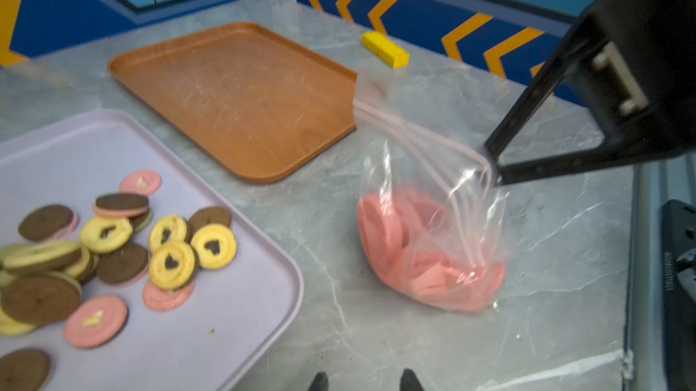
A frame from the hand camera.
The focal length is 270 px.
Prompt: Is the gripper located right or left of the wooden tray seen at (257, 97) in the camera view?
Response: right

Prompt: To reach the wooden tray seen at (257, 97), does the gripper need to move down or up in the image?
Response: up

